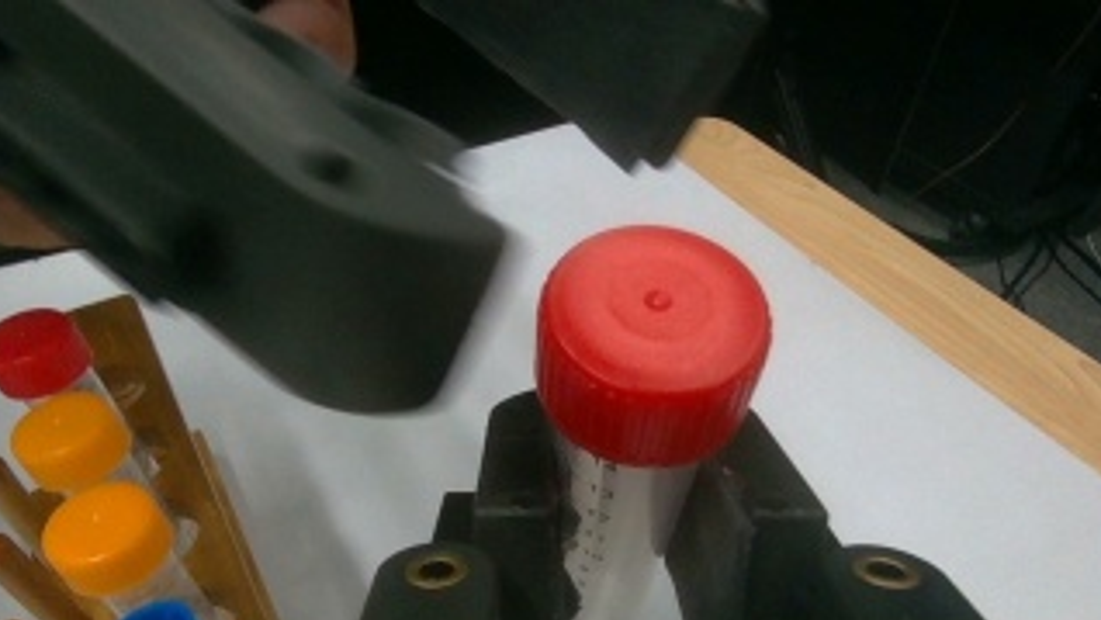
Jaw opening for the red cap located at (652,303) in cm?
My estimate is 1.6 centimetres.
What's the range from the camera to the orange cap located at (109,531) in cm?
Roughly 14.4 centimetres from the viewpoint.
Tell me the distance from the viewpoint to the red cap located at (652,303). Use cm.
Its depth is about 5.6 centimetres.
